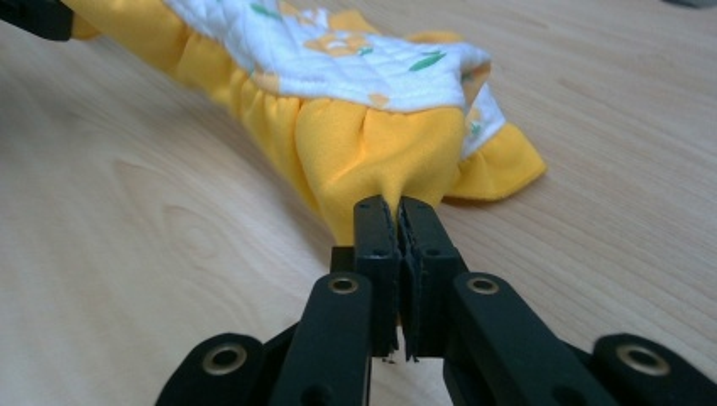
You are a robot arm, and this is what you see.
> How far is the spot at pixel (53,19) from me, looking through this camera in m? Digits only.
0.192
> What's the depth of the spot at pixel (215,305) in this frame in m? Digits only.
0.166
> Is the spot at pixel (354,114) further away from the camera than the spot at pixel (694,293)? Answer yes or no.
No.
> How far does the spot at pixel (75,126) lie from the point of view of this shot in m? Digits only.
0.245
> So how far away from us is the spot at pixel (574,310) in this picture in m? Digits only.
0.153
> what is distance of the spot at pixel (225,298) to the camera
Report lengths in m. Digits only.
0.168
> how far away is the spot at pixel (694,293) from the spot at pixel (354,114)
Report lengths in m. Digits only.
0.160
> Distance of the spot at pixel (574,310) relative to the spot at pixel (53,19) in m? Digits only.
0.291
